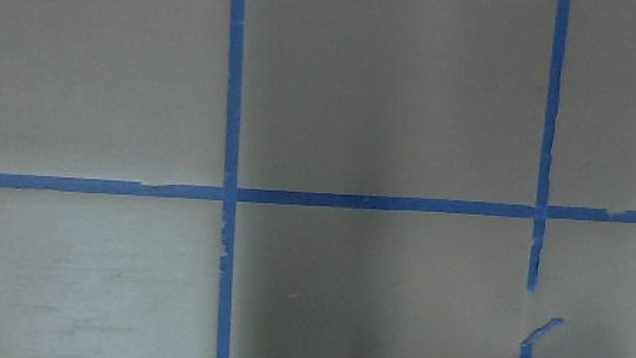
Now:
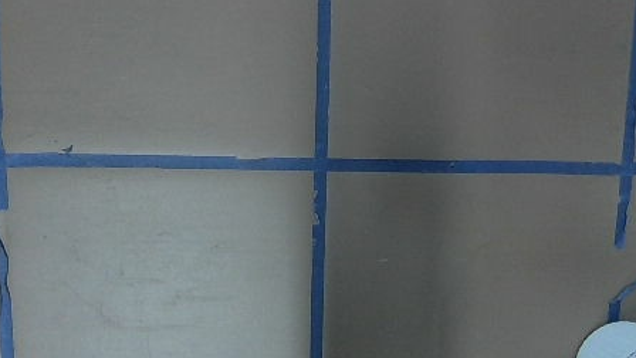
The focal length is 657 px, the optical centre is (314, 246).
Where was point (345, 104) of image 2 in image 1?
[259, 134]
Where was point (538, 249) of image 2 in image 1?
[451, 289]
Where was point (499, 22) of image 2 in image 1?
[417, 59]
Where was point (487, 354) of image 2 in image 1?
out of view
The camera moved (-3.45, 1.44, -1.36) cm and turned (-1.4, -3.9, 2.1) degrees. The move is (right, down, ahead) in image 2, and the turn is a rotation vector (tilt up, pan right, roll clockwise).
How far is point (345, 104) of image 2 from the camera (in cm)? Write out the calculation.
Same point in image 1: (259, 134)
Lens distortion: small
With the camera's turn undone = (259, 134) rotated by (1.4, 3.9, -2.1) degrees = (299, 119)
Shift in x = 299 - 345 = -46 px
Pixels from centre = 299 - 314 = -15 px
Depth = (focal length * move right - pixels from centre * move ahead) / shift = (657 * (-3.45) - (-15) * (-1.36)) / (-46) = (-2266.65 - 20.4) / (-46) = -2287.05 / (-46) = 49.7 cm
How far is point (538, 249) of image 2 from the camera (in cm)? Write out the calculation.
Same point in image 1: (451, 289)
Lens distortion: small
With the camera's turn undone = (451, 289) rotated by (1.4, 3.9, -2.1) degrees = (499, 268)
Shift in x = 499 - 538 = -39 px
Pixels from centre = 499 - 314 = 185 px
Depth = (focal length * move right - pixels from centre * move ahead) / shift = (657 * (-3.45) - 185 * (-1.36)) / (-39) = (-2266.65 - (-251.6)) / (-39) = -2015.05 / (-39) = 51.7 cm
